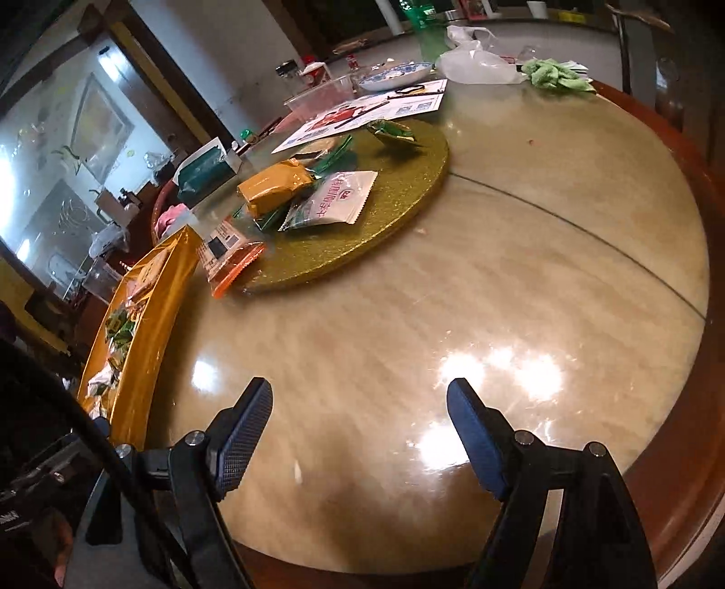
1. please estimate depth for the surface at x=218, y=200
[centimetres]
The z-distance from the camera to the surface at x=218, y=200 is 53.5 cm.
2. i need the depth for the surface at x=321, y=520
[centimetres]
In this image, the depth of the surface at x=321, y=520 is roughly 13.0 cm.
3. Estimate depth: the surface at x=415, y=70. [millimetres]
The distance between the lens and the surface at x=415, y=70 is 472 mm.
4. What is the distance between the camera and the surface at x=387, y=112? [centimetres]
The surface at x=387, y=112 has a depth from the camera of 35.8 cm.
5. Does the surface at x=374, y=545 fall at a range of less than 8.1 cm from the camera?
no
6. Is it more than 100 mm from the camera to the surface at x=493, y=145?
yes
